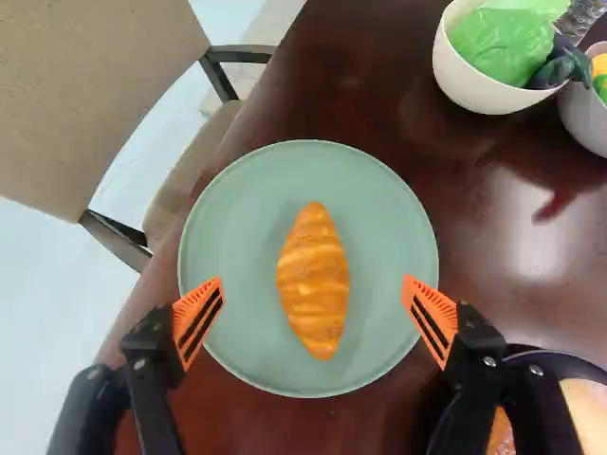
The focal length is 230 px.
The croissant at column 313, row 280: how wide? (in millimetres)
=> 65 millimetres.
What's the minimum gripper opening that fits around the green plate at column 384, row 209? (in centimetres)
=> 25.8 centimetres.
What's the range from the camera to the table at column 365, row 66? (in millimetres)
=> 323 millimetres.
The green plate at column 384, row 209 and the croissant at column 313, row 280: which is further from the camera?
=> The green plate.
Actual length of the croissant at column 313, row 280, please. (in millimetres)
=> 142 millimetres.
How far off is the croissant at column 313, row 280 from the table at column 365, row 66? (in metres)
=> 0.320 metres.
